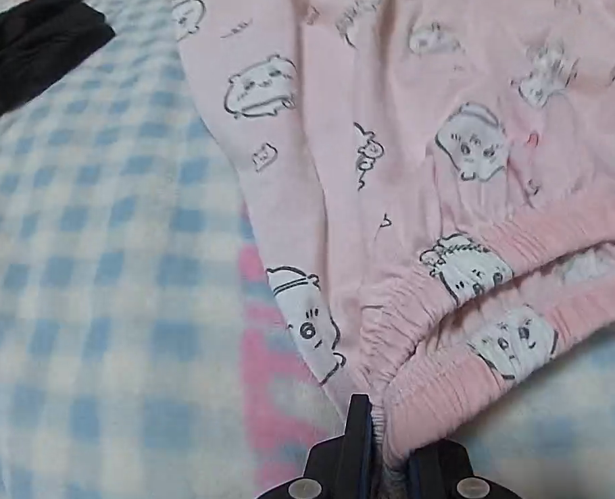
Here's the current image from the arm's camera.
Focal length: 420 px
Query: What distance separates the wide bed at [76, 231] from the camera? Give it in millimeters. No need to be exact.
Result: 165mm
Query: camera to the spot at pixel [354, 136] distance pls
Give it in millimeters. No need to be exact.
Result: 166mm
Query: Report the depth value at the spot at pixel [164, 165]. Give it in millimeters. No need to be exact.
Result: 181mm
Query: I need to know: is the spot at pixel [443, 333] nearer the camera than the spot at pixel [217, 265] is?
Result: yes
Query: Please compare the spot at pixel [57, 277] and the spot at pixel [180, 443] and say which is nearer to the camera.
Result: the spot at pixel [180, 443]
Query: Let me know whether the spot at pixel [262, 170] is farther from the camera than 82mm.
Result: yes
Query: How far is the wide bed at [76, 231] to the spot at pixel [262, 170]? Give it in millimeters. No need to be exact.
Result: 88mm
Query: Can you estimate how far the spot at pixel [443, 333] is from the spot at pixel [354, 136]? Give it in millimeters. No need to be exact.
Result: 89mm
